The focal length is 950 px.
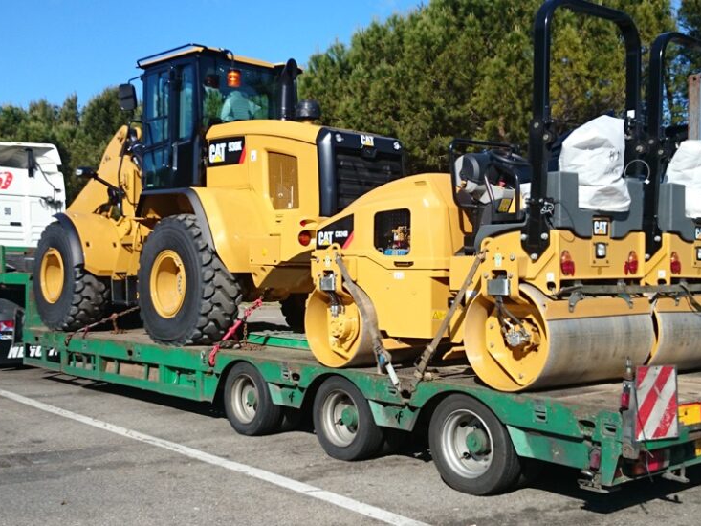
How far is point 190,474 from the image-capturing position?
714cm

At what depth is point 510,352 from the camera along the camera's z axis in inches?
254

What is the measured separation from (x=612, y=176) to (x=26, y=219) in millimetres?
12152

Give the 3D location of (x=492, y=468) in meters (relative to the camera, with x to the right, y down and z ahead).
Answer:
(0.93, 1.34, 6.22)

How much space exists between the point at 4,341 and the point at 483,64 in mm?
10815

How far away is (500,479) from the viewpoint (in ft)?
20.2

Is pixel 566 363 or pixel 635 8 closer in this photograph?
pixel 566 363

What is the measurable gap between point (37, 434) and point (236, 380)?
1.89 metres

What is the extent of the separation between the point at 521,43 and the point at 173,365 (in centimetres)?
1216

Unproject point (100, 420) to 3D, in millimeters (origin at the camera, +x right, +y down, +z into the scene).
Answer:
(-2506, 1580, 9587)

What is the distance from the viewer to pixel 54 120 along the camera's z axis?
46906mm

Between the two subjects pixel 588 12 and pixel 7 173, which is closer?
pixel 588 12

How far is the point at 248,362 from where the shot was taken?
861 centimetres

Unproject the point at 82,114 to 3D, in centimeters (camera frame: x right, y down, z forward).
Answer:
(-1233, -685, 4397)

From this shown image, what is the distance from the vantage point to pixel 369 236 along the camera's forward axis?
25.2 feet

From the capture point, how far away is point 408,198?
7460 millimetres

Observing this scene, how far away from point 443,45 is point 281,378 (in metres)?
13.4

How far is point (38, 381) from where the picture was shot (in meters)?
12.8

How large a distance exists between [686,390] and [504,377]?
1.23 m

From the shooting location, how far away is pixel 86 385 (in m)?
12.2

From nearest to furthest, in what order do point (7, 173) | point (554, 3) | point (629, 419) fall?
1. point (629, 419)
2. point (554, 3)
3. point (7, 173)

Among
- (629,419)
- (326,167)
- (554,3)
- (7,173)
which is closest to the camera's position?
(629,419)

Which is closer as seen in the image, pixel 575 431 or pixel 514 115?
pixel 575 431
